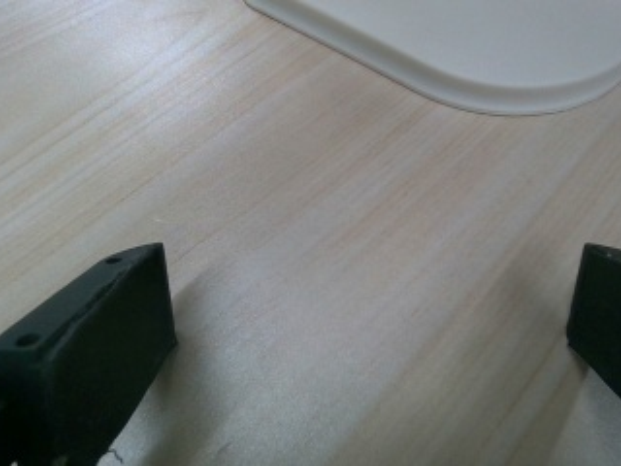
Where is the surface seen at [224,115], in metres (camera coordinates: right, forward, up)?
(-0.027, 0.134, 0.037)

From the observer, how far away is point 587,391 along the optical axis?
0.307 feet

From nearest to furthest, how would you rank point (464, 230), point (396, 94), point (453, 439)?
point (453, 439) < point (464, 230) < point (396, 94)

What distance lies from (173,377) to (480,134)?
0.359 feet

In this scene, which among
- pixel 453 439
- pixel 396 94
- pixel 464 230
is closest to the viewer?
pixel 453 439

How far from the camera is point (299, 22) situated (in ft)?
0.501

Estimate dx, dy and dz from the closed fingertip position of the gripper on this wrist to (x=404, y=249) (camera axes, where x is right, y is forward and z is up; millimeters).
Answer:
(11, -1, 3)

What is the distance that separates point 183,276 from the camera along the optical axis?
11.1 cm

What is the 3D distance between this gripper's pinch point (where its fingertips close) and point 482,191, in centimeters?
4.1

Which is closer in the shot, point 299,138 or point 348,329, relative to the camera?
point 348,329

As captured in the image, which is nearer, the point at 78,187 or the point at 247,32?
the point at 78,187

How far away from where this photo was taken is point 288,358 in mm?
100

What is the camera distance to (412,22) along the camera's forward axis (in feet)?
0.464

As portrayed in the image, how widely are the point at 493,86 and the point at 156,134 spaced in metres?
0.106

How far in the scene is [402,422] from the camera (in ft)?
0.305

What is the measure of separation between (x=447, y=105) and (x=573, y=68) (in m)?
0.040

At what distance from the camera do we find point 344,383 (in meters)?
0.097

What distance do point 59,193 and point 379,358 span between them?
101 mm

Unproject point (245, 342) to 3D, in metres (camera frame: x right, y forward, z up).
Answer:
(-0.016, 0.103, -0.027)

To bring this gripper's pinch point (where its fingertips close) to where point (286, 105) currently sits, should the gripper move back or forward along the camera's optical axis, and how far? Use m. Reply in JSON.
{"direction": "forward", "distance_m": 0.022}

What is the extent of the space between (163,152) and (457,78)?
94 mm

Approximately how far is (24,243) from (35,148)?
1.29 inches

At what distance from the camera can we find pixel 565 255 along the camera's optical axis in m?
0.109

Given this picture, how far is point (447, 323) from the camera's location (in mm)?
103

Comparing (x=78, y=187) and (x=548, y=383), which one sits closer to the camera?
(x=548, y=383)

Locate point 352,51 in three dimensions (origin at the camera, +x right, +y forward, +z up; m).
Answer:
(0.015, 0.145, 0.063)

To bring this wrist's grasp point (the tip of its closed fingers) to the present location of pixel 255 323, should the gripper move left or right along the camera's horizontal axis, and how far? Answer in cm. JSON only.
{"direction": "left", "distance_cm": 2.7}
